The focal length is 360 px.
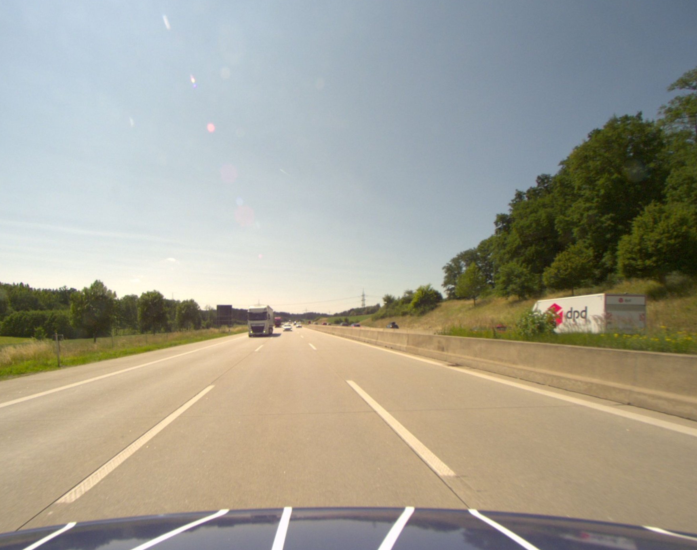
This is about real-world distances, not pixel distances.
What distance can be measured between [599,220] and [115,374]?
69667mm

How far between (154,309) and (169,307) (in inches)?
117

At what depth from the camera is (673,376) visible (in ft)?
20.3

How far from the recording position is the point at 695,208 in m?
48.4

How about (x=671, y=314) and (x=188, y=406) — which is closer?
(x=188, y=406)

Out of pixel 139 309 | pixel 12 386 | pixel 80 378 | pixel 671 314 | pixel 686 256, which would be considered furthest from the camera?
pixel 139 309

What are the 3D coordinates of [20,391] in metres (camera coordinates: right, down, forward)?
(-8.95, 3.10, 8.12)

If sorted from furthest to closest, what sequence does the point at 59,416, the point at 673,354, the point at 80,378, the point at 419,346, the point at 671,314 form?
the point at 671,314
the point at 419,346
the point at 80,378
the point at 673,354
the point at 59,416

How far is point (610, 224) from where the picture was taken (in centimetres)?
6254

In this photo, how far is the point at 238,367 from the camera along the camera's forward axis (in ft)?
42.7

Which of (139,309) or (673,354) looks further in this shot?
(139,309)

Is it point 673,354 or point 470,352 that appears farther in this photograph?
point 470,352

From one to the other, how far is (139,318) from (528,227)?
78386 mm

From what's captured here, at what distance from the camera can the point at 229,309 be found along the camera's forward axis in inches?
2476

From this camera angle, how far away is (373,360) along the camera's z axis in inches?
595

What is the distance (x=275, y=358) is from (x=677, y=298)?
2321 centimetres

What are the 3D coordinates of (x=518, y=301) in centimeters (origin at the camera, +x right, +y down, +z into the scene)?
(2694, 484, 6493)

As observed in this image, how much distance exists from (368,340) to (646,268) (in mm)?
32036

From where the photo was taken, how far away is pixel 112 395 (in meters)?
7.80

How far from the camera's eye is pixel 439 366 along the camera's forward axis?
13.0 m

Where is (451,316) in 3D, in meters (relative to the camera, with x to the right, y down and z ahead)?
(20.65, 9.19, 80.44)

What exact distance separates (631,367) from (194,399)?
829 centimetres

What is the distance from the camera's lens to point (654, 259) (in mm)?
39997
